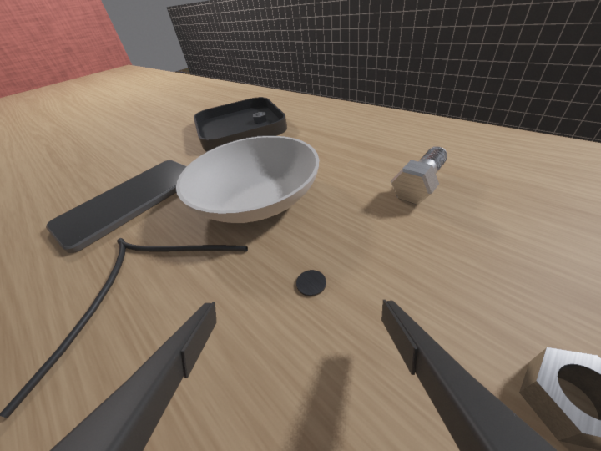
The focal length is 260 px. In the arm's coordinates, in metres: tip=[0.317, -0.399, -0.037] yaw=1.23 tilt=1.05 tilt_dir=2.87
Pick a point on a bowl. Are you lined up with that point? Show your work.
Bowl: pixel (249, 179)
Spot straight below the gripper: (305, 335)
Gap right in the picture ≈ -0.056 m
Gap up in the picture ≈ 0.174 m
Picture right, in the arm's axes = (cos(yaw), sin(yaw)) = (cos(1.23), sin(1.23)) = (0.334, 0.942)
Picture up, in the arm's axes = (-sin(yaw), cos(yaw)) = (-0.942, 0.334)
Move = gap right · picture right + gap up · picture up = -0.056 · (0.334, 0.942) + 0.174 · (-0.942, 0.334) = (-0.183, 0.005) m
New position = tip + move = (0.317, -0.399) + (-0.183, 0.005) = (0.134, -0.394) m
Length of the move = √((-0.183)² + 0.005²) = 0.183 m
Lined up (within 0.02 m)? 0.183 ≥ 0.02, so no
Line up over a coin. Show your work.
Coin: pixel (310, 283)
Spot straight below the gripper: (305, 335)
Gap right in the picture ≈ 0.005 m
Gap up in the picture ≈ 0.035 m
Picture right, in the arm's axes = (cos(yaw), sin(yaw)) = (cos(1.23), sin(1.23)) = (0.334, 0.942)
Picture up, in the arm's axes = (-sin(yaw), cos(yaw)) = (-0.942, 0.334)
Move = gap right · picture right + gap up · picture up = 0.005 · (0.334, 0.942) + 0.035 · (-0.942, 0.334) = (-0.031, 0.016) m
New position = tip + move = (0.317, -0.399) + (-0.031, 0.016) = (0.286, -0.383) m
Length of the move = √((-0.031)² + 0.016²) = 0.035 m
Lined up to begin with (within 0.02 m)? 0.035 ≥ 0.02, so no
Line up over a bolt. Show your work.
Bolt: pixel (419, 176)
Spot straight below the gripper: (305, 335)
Gap right in the picture ≈ 0.097 m
Gap up in the picture ≈ 0.109 m
Picture right, in the arm's axes = (cos(yaw), sin(yaw)) = (cos(1.23), sin(1.23)) = (0.334, 0.942)
Picture up, in the arm's axes = (-sin(yaw), cos(yaw)) = (-0.942, 0.334)
Move = gap right · picture right + gap up · picture up = 0.097 · (0.334, 0.942) + 0.109 · (-0.942, 0.334) = (-0.070, 0.128) m
New position = tip + move = (0.317, -0.399) + (-0.070, 0.128) = (0.247, -0.271) m
Length of the move = √((-0.070)² + 0.128²) = 0.146 m
Lined up to begin with (within 0.02 m)? 0.146 ≥ 0.02, so no
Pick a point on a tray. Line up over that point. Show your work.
Tray: pixel (238, 122)
Spot straight below the gripper: (305, 335)
Gap right in the picture ≈ -0.098 m
Gap up in the picture ≈ 0.350 m
Picture right, in the arm's axes = (cos(yaw), sin(yaw)) = (cos(1.23), sin(1.23)) = (0.334, 0.942)
Picture up, in the arm's axes = (-sin(yaw), cos(yaw)) = (-0.942, 0.334)
Move = gap right · picture right + gap up · picture up = -0.098 · (0.334, 0.942) + 0.350 · (-0.942, 0.334) = (-0.362, 0.025) m
New position = tip + move = (0.317, -0.399) + (-0.362, 0.025) = (-0.045, -0.374) m
Length of the move = √((-0.362)² + 0.025²) = 0.363 m
Lined up to begin with (within 0.02 m)? 0.363 ≥ 0.02, so no
